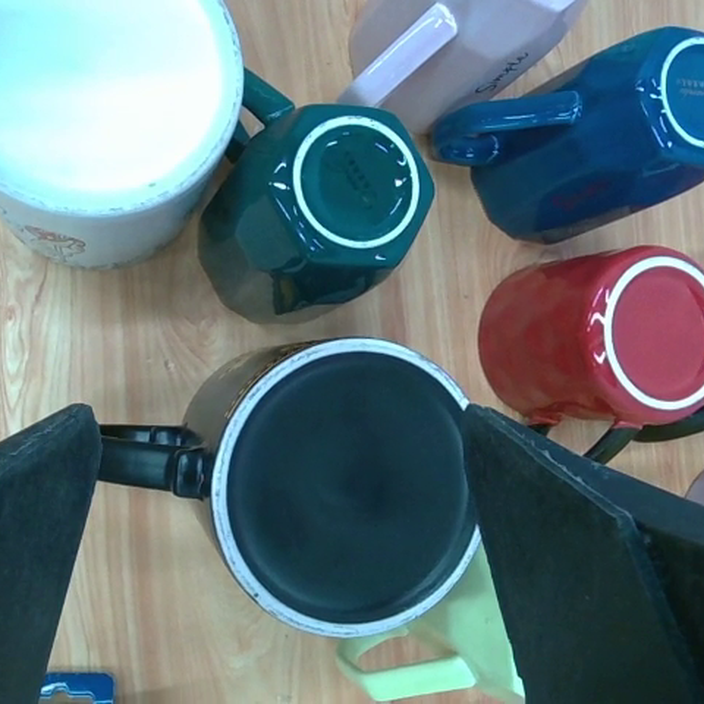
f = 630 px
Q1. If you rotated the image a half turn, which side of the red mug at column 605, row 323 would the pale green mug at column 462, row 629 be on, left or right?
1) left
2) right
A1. 2) right

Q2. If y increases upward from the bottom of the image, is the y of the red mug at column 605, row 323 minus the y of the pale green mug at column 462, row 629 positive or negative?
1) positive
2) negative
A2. 1) positive

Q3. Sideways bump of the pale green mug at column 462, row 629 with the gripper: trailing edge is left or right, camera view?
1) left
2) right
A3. 1) left

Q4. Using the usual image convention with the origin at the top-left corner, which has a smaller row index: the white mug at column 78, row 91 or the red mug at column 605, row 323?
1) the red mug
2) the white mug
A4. 2) the white mug

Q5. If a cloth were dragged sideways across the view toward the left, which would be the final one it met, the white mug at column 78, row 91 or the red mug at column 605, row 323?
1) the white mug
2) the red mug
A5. 1) the white mug

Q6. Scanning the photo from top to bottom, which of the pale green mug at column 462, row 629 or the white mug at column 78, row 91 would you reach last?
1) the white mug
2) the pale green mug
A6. 2) the pale green mug

